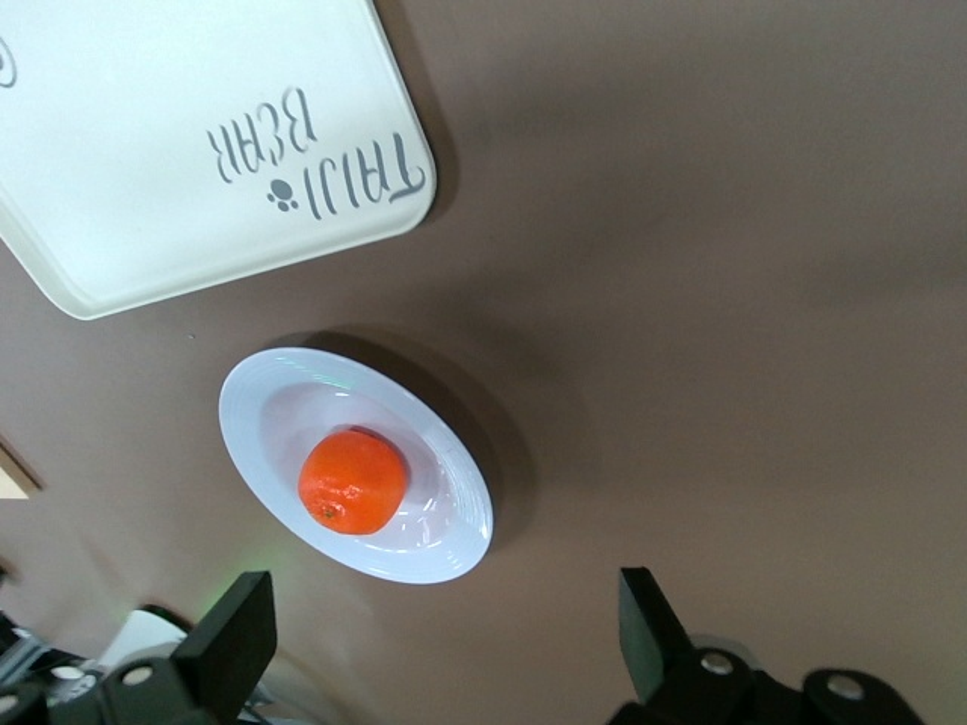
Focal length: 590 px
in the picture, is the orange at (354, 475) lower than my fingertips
no
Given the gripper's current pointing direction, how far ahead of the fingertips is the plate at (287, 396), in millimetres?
251mm
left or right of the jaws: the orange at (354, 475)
left
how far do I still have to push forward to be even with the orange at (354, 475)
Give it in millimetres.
226mm
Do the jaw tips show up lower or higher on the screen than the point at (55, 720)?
higher
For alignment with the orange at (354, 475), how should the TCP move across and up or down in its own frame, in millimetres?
left: 76mm, down: 40mm
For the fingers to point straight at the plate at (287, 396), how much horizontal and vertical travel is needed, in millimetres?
left: 127mm, up: 9mm
